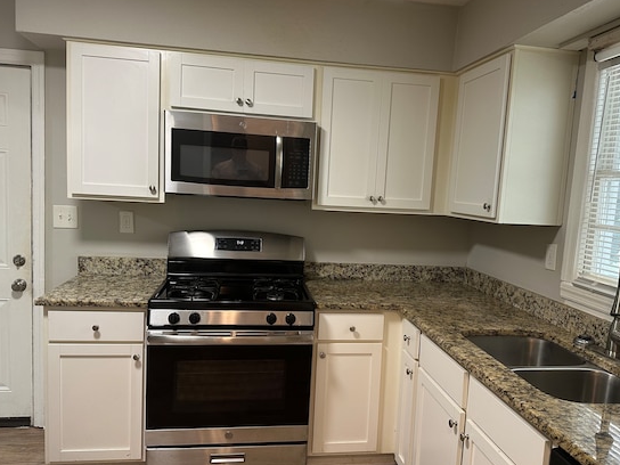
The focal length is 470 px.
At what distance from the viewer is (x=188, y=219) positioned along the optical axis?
2.69 meters

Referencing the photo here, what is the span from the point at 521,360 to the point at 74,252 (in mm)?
2363

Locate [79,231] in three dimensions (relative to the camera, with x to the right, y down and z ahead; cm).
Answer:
(-128, 0, 266)

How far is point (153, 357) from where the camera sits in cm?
211

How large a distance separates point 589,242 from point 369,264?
124cm

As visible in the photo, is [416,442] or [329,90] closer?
[416,442]

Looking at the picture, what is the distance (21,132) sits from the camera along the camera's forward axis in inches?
102

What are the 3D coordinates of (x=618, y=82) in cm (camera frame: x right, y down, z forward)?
(122, -59, 181)

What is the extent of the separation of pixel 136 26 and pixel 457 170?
68.4 inches

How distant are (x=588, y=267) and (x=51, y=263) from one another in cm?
272

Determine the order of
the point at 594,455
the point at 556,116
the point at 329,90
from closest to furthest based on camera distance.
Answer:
the point at 594,455, the point at 556,116, the point at 329,90

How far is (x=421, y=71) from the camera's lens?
2.49 metres

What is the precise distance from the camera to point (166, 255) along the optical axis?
8.85 feet

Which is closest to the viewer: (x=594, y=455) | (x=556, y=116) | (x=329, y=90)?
(x=594, y=455)

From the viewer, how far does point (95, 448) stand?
221 cm

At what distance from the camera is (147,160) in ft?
7.67

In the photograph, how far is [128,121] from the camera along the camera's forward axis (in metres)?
2.32

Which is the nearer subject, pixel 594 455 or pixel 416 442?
pixel 594 455

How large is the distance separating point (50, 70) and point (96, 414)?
5.89ft

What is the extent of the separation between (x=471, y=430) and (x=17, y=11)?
2.62 metres

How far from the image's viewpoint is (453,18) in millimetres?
2483

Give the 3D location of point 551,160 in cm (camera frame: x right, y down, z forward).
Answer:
(107, -32, 204)

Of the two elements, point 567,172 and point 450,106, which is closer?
point 567,172
